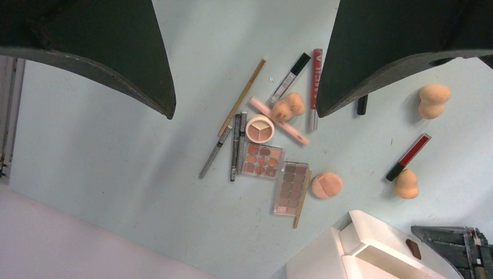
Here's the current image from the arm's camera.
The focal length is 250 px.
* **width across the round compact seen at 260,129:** 5 centimetres
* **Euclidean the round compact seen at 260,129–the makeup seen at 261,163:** 7 centimetres
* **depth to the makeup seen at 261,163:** 47 centimetres
